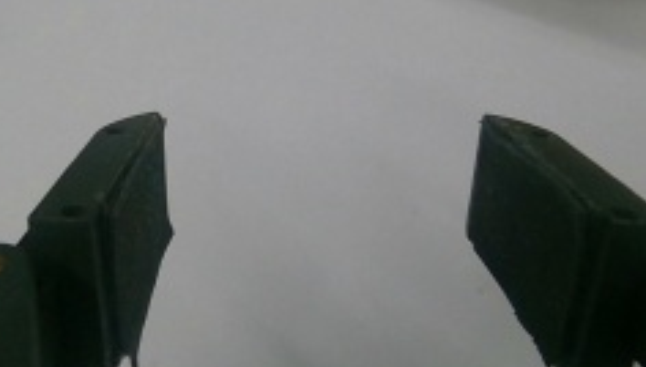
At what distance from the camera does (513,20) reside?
22.1 centimetres

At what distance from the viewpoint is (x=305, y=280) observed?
0.17 m

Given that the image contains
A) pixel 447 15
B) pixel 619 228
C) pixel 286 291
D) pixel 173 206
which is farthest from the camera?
pixel 447 15

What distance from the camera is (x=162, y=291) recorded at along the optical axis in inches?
6.73

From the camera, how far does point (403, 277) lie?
0.17 meters

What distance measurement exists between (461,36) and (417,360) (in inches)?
4.73

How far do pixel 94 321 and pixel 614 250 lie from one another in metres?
0.06

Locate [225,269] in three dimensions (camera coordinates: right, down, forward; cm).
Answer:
(-2.9, 2.5, 17.3)

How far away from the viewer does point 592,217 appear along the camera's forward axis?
7.6 cm

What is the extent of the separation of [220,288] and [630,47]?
0.16 m

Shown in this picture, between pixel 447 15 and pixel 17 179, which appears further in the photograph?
pixel 447 15

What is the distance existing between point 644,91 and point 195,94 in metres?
0.15

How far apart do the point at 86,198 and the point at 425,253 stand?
114mm

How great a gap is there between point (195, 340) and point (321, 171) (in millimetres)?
64

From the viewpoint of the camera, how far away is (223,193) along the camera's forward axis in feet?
0.62

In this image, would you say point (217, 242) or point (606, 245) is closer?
point (606, 245)

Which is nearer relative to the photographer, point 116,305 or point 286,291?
point 116,305

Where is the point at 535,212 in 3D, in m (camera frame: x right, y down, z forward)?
(0.030, 0.004, 0.088)

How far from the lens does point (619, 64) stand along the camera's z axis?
0.20 meters

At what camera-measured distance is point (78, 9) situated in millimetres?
256

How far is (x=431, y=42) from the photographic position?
0.719 ft

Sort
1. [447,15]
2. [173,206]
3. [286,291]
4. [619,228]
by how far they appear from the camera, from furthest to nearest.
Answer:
[447,15] > [173,206] > [286,291] > [619,228]

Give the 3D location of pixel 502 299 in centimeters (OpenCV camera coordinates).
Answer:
(4.6, 3.0, 16.1)
